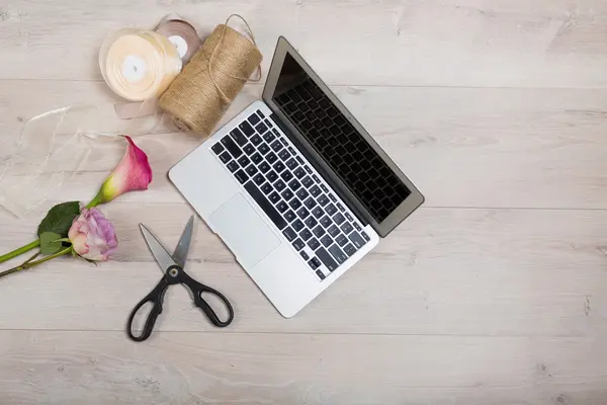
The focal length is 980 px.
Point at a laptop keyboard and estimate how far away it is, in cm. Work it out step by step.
Pixel: (291, 193)
Edges: (235, 129), (346, 258)
Size in pixels = √((346 − 235)² + (258 − 129)²) = 170 px
Real size ≈ 27.2 cm
Depth = focal length × real size / size in pixels = 980 × 27.2 / 170 = 156.8 cm
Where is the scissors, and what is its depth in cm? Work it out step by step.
Pixel: (175, 278)
Edges: (149, 336), (189, 219)
Size in pixels = √((189 − 149)² + (336 − 219)²) = 124 px
Real size ≈ 19.4 cm
Depth = focal length × real size / size in pixels = 980 × 19.4 / 124 = 153.3 cm
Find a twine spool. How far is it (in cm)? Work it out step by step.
Pixel: (211, 80)
Edges: (177, 126), (249, 28)
Size in pixels = √((249 − 177)² + (126 − 28)²) = 122 px
Real size ≈ 19.1 cm
Depth = focal length × real size / size in pixels = 980 × 19.1 / 122 = 153.4 cm
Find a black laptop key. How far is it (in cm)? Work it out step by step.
Pixel: (265, 206)
Edges: (247, 182), (283, 227)
Size in pixels = √((283 − 247)² + (227 − 182)²) = 58 px
Real size ≈ 9.2 cm
Depth = focal length × real size / size in pixels = 980 × 9.2 / 58 = 155.4 cm
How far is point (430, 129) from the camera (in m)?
1.641
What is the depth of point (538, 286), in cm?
160.4
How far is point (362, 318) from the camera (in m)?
1.570
